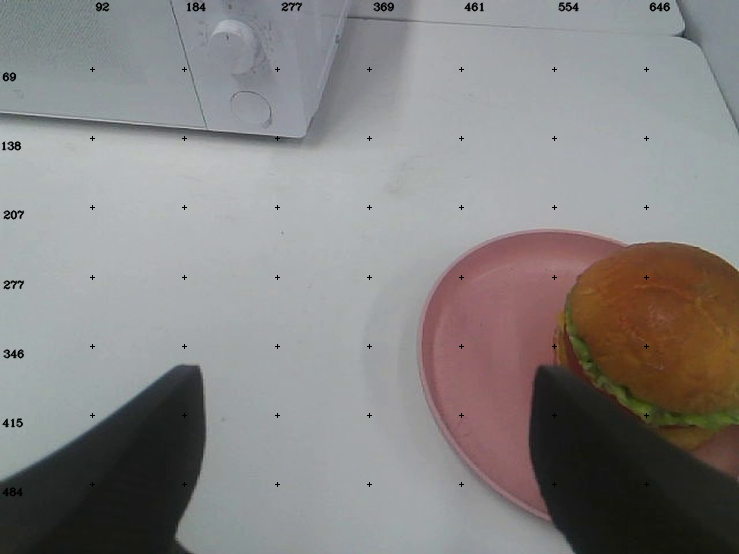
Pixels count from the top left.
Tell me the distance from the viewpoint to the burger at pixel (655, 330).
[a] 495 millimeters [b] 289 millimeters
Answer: [b] 289 millimeters
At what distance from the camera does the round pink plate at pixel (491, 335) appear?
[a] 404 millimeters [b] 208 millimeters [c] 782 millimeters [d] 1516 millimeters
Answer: [a] 404 millimeters
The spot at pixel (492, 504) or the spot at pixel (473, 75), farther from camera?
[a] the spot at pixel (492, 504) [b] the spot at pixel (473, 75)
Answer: [b] the spot at pixel (473, 75)
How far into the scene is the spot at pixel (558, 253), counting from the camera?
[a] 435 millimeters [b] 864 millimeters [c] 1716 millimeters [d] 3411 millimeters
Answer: [a] 435 millimeters
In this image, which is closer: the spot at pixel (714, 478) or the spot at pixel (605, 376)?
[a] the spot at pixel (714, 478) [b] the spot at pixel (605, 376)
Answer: [a] the spot at pixel (714, 478)
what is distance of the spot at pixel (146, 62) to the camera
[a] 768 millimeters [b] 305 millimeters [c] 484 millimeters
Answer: [c] 484 millimeters
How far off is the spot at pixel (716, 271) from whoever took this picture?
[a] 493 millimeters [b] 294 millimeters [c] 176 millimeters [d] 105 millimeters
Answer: [b] 294 millimeters
